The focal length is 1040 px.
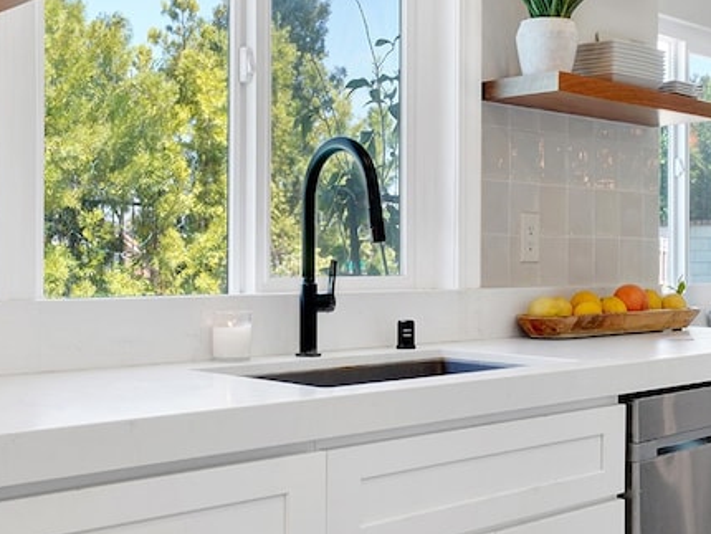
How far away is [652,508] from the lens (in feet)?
6.29

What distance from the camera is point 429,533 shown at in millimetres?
1536

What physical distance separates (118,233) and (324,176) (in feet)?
1.78

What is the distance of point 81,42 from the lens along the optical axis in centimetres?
193

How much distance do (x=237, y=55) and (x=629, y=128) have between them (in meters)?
1.30

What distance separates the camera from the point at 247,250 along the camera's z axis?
2165 millimetres

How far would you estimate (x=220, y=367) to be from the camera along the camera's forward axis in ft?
6.11

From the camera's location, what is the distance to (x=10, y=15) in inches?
67.9

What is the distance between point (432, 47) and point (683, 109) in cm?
74

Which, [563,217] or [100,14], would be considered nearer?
[100,14]

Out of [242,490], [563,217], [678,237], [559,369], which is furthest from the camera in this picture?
[678,237]

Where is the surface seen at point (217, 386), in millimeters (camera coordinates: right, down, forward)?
(-200, 173, 1531)

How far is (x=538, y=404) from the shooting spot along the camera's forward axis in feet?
5.58

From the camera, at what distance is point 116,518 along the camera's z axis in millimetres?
1197

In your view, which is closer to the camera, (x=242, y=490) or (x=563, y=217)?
(x=242, y=490)

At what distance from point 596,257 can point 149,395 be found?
1.71m

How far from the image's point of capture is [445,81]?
8.13ft

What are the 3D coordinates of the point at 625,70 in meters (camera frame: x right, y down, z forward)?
(0.69, -0.50, 2.63)

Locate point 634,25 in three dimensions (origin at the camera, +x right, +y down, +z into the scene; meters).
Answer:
(0.80, -0.70, 2.96)

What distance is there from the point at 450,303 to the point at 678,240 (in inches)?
90.0

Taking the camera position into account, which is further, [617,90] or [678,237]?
[678,237]

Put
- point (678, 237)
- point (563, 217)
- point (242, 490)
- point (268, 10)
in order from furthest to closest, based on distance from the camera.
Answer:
point (678, 237) → point (563, 217) → point (268, 10) → point (242, 490)

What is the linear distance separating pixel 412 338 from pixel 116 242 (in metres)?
0.65
